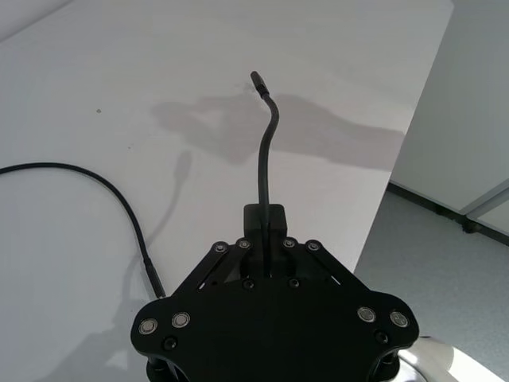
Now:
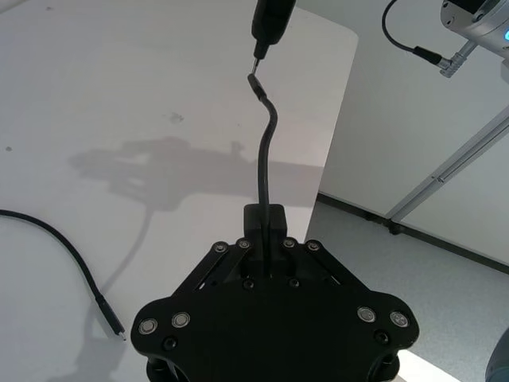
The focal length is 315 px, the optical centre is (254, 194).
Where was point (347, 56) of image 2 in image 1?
[435, 23]
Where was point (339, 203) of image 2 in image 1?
[406, 193]
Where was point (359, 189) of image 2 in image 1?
[432, 179]
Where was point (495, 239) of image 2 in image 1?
out of view
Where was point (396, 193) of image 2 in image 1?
[476, 187]
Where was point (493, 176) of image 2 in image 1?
out of view
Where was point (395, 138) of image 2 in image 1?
[483, 123]
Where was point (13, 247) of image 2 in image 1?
[78, 202]
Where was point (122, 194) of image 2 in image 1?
[179, 159]
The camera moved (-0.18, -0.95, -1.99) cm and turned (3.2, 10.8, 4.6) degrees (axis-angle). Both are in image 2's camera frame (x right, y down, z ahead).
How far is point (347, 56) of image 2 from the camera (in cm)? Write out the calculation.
In image 1: (435, 23)
Lens distortion: small
With the camera's turn undone = (435, 23) rotated by (-3.2, -10.8, -4.6) degrees = (348, 47)
Shift in y = 47 - 56 = -9 px, too small to triangulate
Estimated depth ≈ 60.9 cm
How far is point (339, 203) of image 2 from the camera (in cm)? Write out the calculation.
In image 1: (406, 193)
Lens distortion: small
With the camera's turn undone = (406, 193) rotated by (-3.2, -10.8, -4.6) degrees = (338, 201)
Shift in y = 201 - 203 = -2 px, too small to triangulate
Estimated depth ≈ 150.0 cm
